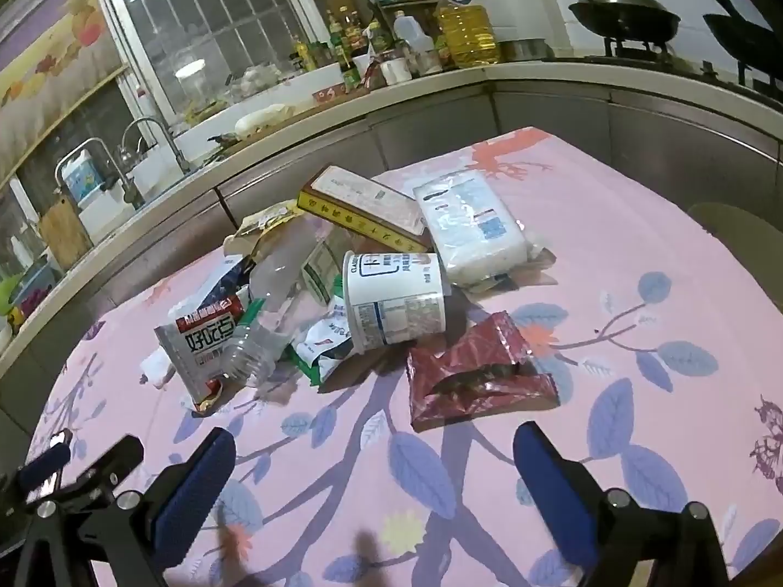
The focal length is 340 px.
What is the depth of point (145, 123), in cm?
85.7
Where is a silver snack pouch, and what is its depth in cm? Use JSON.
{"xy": [200, 339], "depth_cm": 23.5}
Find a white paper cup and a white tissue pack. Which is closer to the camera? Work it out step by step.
White paper cup: pixel (397, 302), depth ≈ 19.3 cm
White tissue pack: pixel (472, 225), depth ≈ 22.4 cm
Compare the depths: 19.3 < 22.4
Answer: white paper cup
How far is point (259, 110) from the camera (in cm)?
87.7
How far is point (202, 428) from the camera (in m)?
0.247
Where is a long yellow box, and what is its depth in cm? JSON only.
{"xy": [363, 203], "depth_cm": 27.1}
